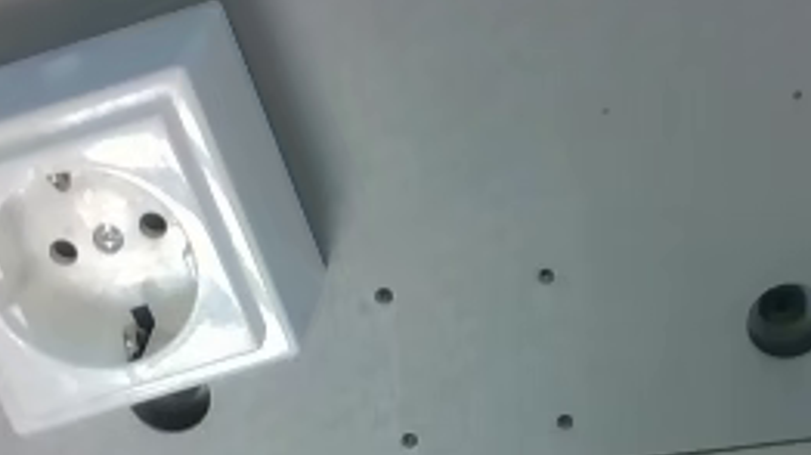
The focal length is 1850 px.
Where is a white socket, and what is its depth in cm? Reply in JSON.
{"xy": [94, 190], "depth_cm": 36.4}
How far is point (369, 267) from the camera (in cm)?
41.3
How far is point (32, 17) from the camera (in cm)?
38.6
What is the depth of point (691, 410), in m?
0.430
